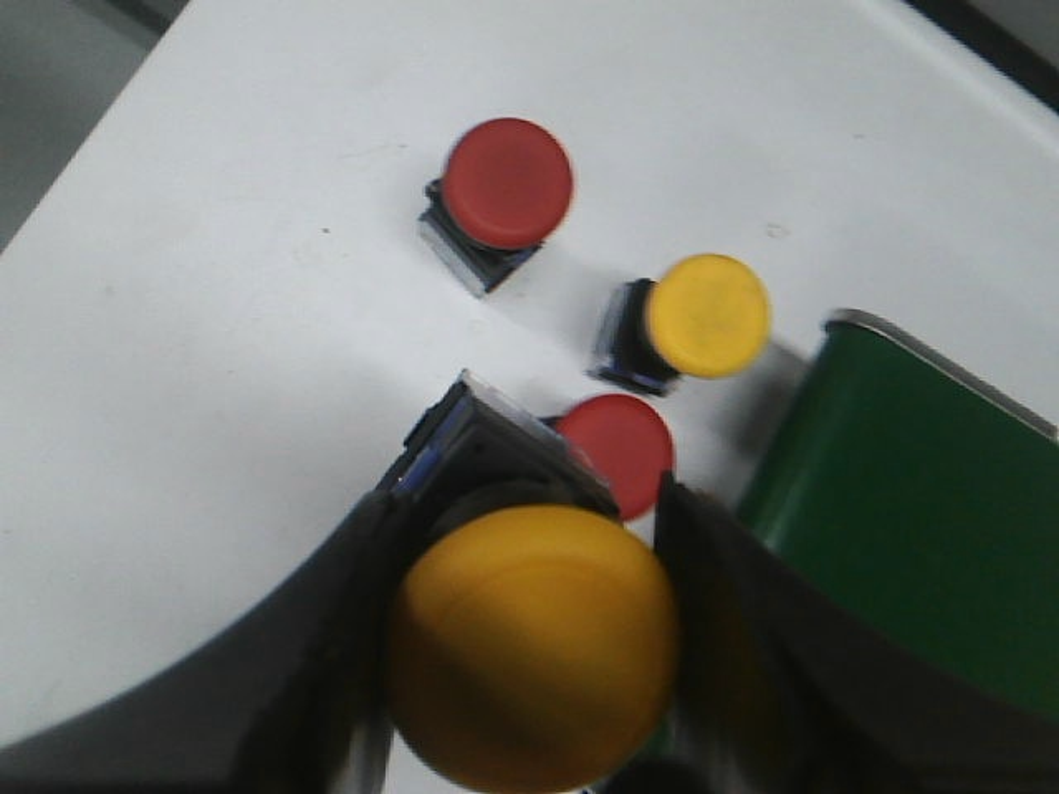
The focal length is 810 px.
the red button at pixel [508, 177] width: 4cm
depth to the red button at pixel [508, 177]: 23cm
